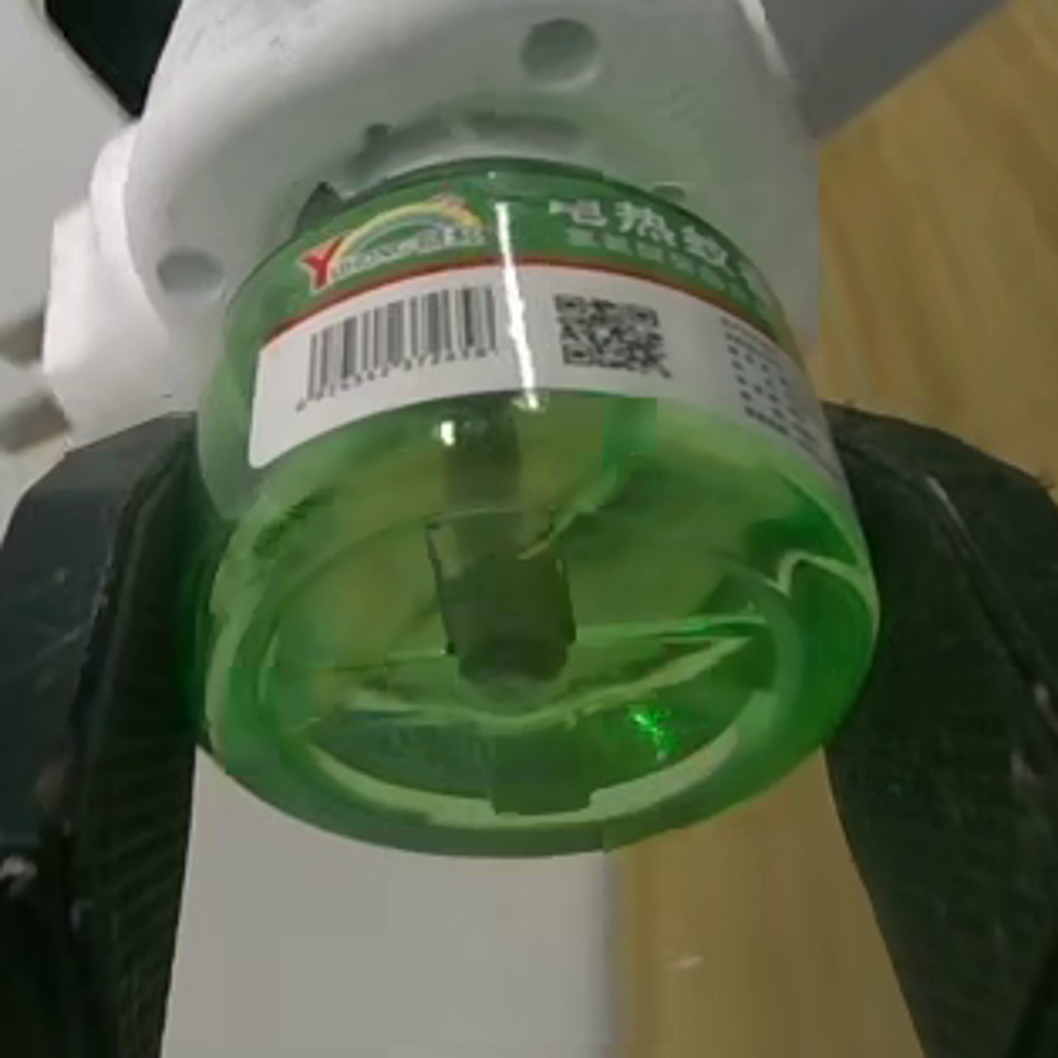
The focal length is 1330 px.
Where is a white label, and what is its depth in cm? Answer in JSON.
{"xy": [480, 328], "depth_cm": 7.2}
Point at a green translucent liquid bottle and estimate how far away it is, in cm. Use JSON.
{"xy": [540, 587], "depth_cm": 7.4}
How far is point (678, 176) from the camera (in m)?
0.092
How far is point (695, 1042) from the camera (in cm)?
35.9
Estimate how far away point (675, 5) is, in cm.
8.7
